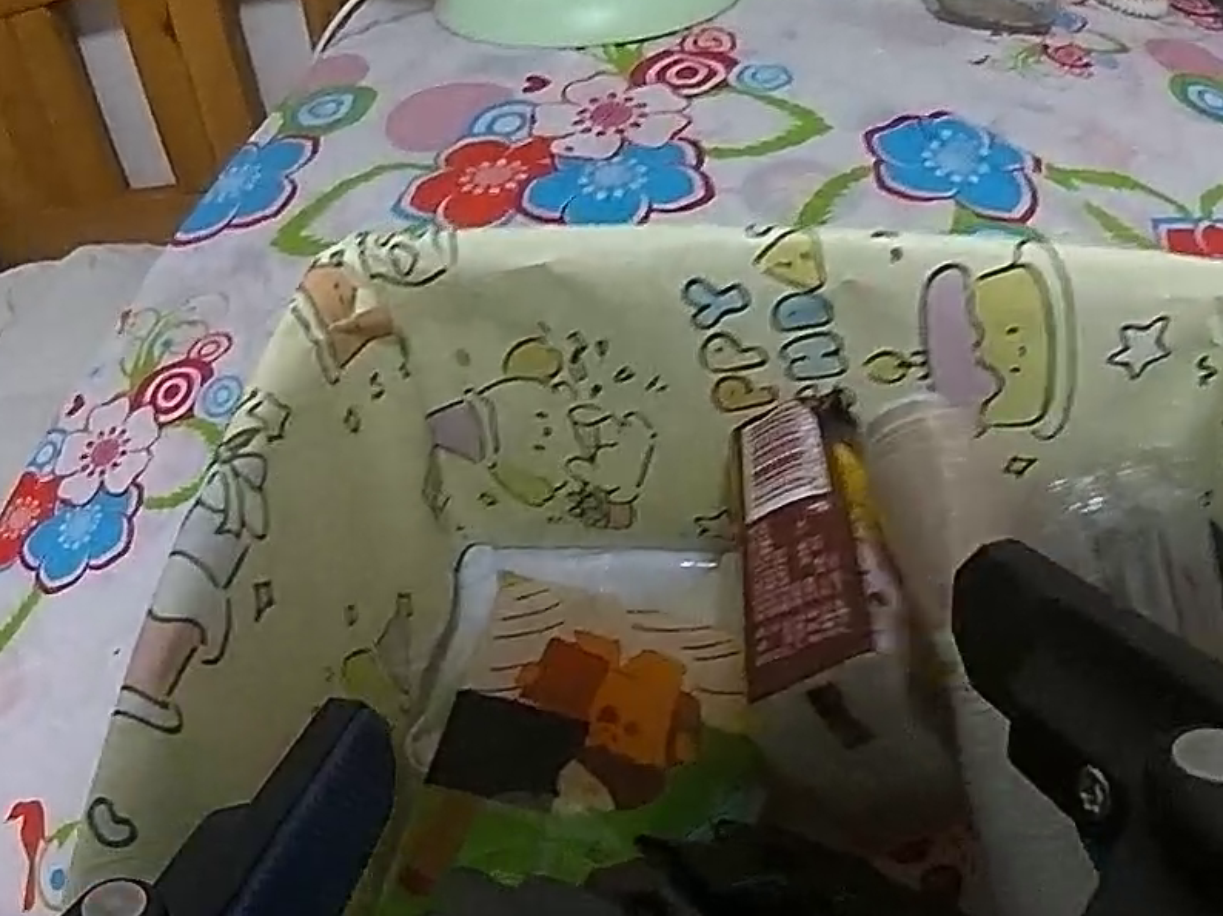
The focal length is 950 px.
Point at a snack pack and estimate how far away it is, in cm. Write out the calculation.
Location: (797, 562)
Opposite edges: (746, 653), (904, 602)
Apparent size = √((904 - 746)² + (653 - 602)²) = 166 px
Real size ≈ 2.4 cm
Distance from the camera = focal length × real size / apparent size = 950 × 2.4 / 166 = 13.7 cm
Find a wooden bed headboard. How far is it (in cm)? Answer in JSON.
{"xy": [10, 54], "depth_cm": 55.7}
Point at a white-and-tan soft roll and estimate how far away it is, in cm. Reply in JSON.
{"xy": [934, 485], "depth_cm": 13.4}
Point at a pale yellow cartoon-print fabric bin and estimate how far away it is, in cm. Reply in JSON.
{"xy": [566, 362], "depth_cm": 18.2}
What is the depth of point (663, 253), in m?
0.166
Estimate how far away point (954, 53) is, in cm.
44.7
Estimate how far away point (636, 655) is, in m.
0.160
